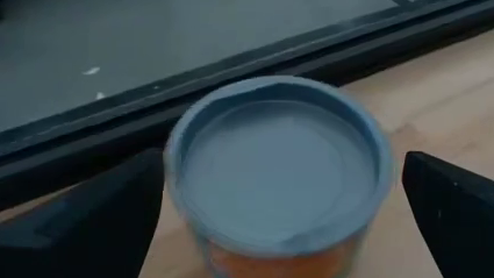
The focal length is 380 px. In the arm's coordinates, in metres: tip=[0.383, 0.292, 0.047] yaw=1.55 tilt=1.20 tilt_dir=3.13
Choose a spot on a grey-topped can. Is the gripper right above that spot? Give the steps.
Grey-topped can: at (279, 183)
Spot straight below the gripper: (292, 179)
Gap right in the picture ≈ -0.004 m
Gap up in the picture ≈ -0.001 m
Picture right, in the arm's axes = (cos(yaw), sin(yaw)) = (cos(1.55), sin(1.55)) = (0.021, 1.000)
Picture up, in the arm's axes = (-sin(yaw), cos(yaw)) = (-1.000, 0.021)
Move = gap right × picture right + gap up × picture up = -0.004 × (0.021, 1.000) + (-0.001) × (-1.000, 0.021) = (0.001, -0.004) m
Target = tip + move = (0.383, 0.292) + (0.001, -0.004) = (0.384, 0.288) m
Length of the move = √(0.001² + (-0.004)²) = 0.004 m
Lined up (within 0.02 m)? 0.004 < 0.02, so yes
